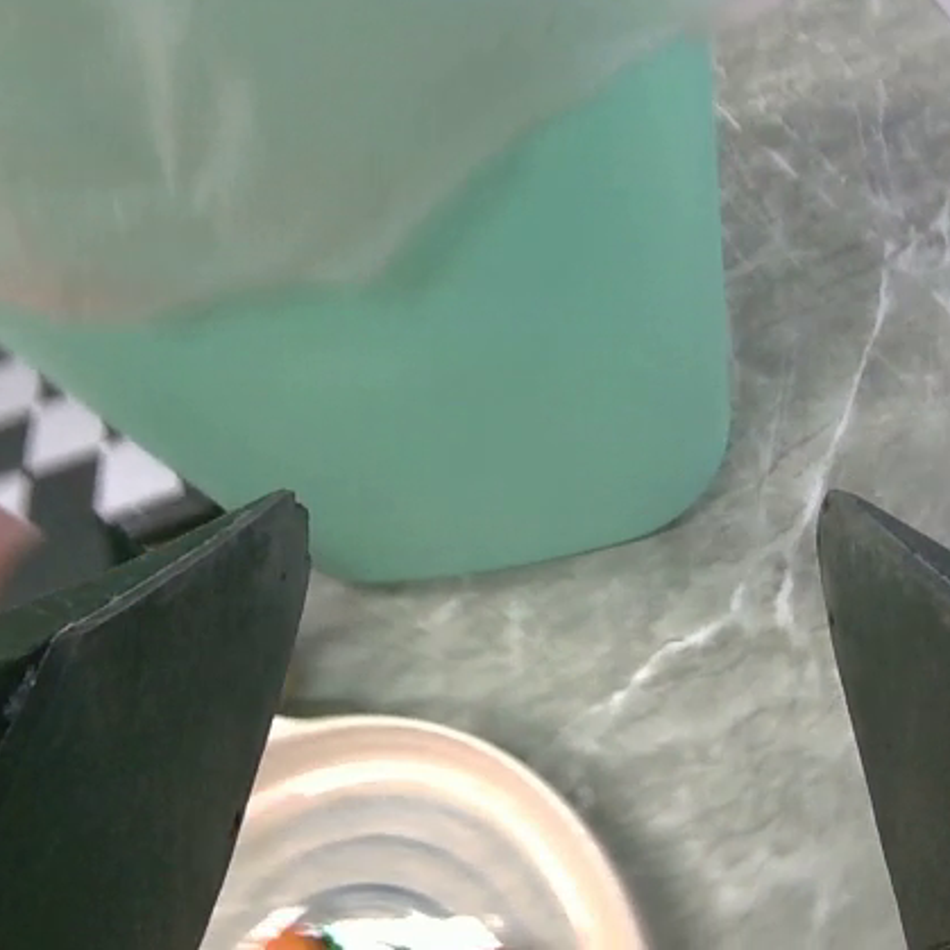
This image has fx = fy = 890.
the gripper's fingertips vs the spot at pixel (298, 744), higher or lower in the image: higher
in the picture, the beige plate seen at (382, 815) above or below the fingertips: below
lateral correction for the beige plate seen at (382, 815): left by 6.1 centimeters
